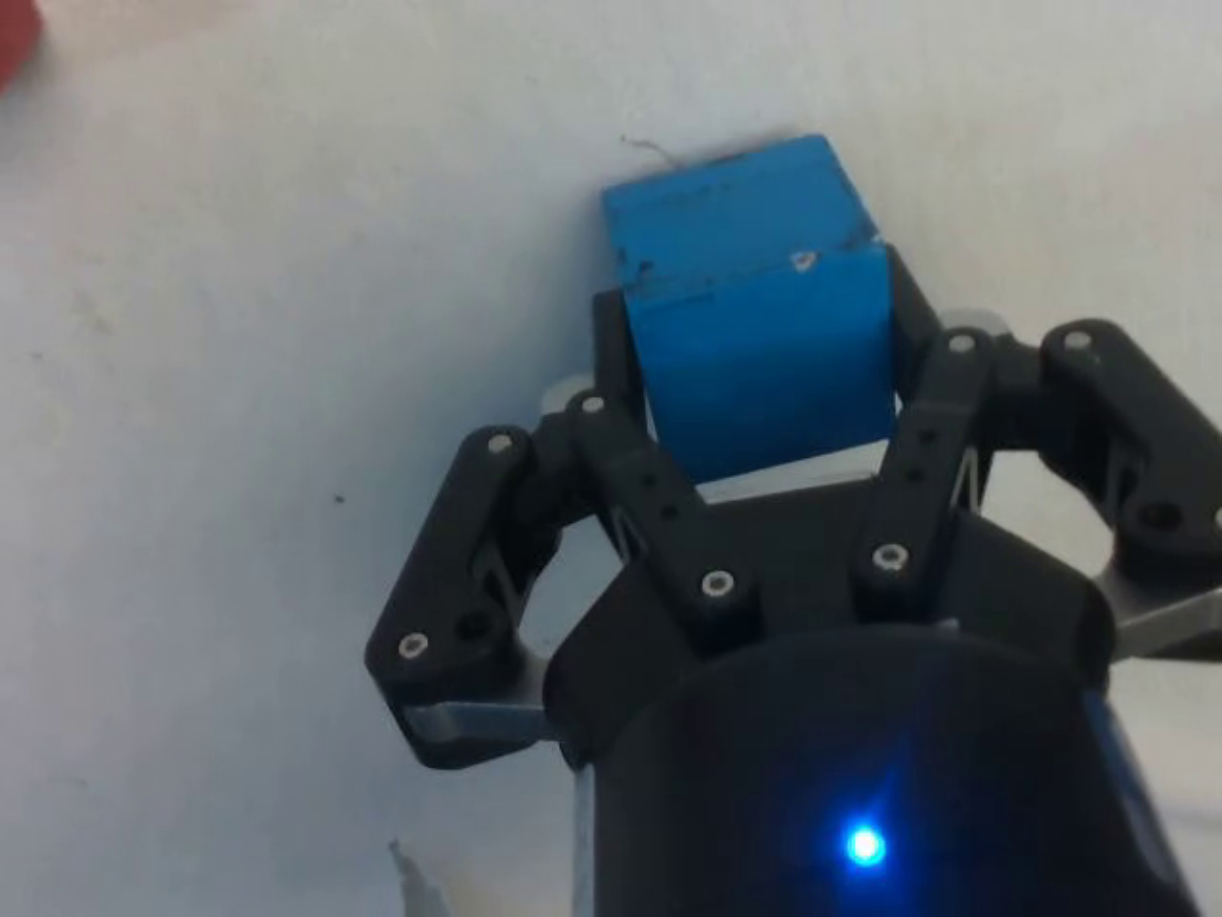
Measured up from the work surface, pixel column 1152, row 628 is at 15 cm.
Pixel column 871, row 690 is 17 cm above the work surface.
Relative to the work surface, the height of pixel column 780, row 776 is 18 cm.
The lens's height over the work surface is 24 cm.
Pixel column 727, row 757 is 18 cm above the work surface.
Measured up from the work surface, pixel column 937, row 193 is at 0 cm.
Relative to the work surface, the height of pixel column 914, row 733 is 18 cm.
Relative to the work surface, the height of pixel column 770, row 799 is 18 cm.
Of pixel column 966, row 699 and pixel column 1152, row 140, pixel column 966, row 699 is higher.
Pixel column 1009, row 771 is 18 cm above the work surface.
